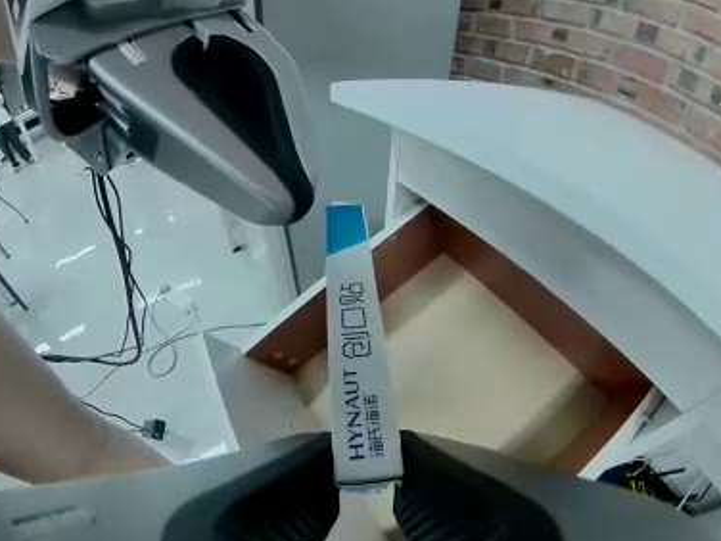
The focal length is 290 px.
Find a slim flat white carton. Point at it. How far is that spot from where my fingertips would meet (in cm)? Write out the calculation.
Where the fingertips would meet: at (354, 431), depth: about 10.7 cm
Slim flat white carton: at (357, 371), depth: about 10.9 cm
Forward = object depth - fingertip depth = 10.9 - 10.7 = 0.2 cm
Right of the fingertips: about 0.1 cm
Down from the fingertips: about -2.4 cm
Distance = sqrt(forward^2 + right^2 + down^2) = sqrt(0.2^2 + 0.1^2 + (-2.4)^2) = 2.4 cm
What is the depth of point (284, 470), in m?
0.068
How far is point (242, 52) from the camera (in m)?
0.111
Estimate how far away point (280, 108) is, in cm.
12.3
